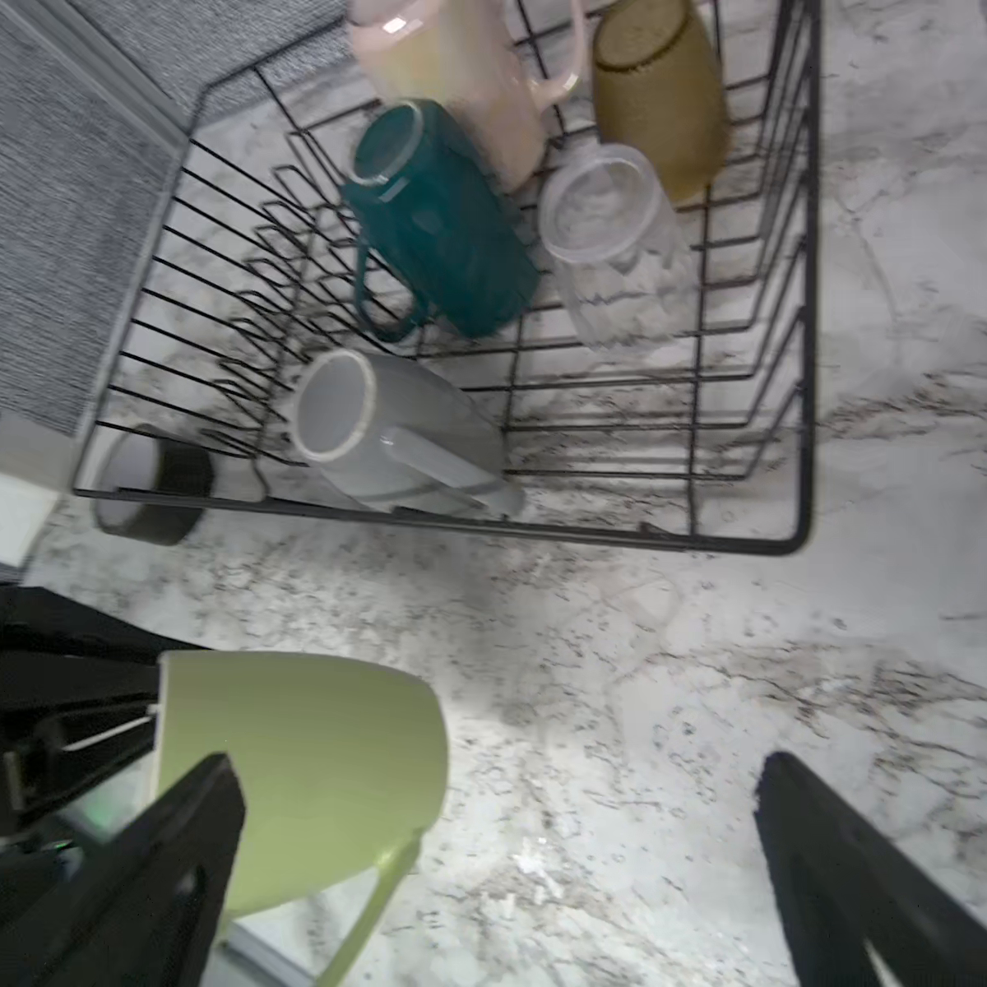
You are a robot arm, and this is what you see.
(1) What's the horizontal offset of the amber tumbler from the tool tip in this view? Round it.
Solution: The TCP must translate sideways to align with the amber tumbler, by 7 centimeters to the right.
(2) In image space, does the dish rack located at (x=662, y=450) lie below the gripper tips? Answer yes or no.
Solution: No.
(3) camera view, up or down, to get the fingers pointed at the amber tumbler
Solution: To face the amber tumbler head-on, the arm should shift in its camera frame up.
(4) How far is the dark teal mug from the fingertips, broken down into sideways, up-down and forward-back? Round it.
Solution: The end effector reaches the dark teal mug with its fingertips after moving 3 centimeters to the left, 8 centimeters up and 24 centimeters forward.
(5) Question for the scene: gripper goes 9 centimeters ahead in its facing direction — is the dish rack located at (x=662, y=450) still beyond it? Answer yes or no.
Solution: Yes.
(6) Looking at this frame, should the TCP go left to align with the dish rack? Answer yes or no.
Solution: No.
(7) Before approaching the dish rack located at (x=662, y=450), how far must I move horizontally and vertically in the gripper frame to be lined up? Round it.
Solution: In the tool frame, pointing the fingers straight at the dish rack located at (x=662, y=450) calls for a shift of 9 centimeters to the right and 4 centimeters down.
